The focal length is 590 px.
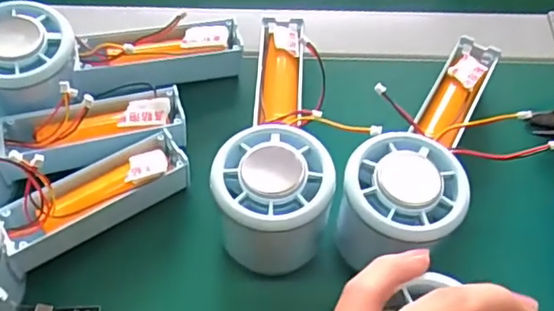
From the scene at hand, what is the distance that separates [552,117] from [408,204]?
145 millimetres

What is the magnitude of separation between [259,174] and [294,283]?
74 millimetres

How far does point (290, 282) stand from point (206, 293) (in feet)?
0.147

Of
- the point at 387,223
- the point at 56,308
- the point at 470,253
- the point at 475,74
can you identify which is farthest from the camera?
the point at 470,253

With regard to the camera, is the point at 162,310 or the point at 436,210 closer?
the point at 436,210

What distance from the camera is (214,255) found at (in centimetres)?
31.9

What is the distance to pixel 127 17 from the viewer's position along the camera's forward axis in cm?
35.8

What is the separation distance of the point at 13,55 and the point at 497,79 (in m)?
0.297

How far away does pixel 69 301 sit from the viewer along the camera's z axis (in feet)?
0.988

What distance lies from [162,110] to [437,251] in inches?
7.87

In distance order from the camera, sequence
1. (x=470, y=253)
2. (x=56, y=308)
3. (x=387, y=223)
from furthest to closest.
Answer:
(x=470, y=253) > (x=56, y=308) > (x=387, y=223)

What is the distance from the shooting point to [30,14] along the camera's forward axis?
0.323 metres

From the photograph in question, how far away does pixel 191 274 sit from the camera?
31.6 cm

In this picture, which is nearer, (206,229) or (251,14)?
(206,229)

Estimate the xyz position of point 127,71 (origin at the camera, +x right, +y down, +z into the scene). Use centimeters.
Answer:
(-8.6, -4.8, 33.7)

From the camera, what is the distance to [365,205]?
0.266 m

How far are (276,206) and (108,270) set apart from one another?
0.105 meters

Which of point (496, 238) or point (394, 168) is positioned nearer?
point (394, 168)

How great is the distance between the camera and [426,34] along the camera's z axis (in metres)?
0.377

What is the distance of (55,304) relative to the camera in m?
0.300

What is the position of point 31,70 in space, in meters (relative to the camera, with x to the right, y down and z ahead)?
(-0.128, -0.044, 0.308)

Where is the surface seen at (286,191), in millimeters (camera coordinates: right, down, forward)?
(4, 17, 270)

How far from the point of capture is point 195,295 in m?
0.312
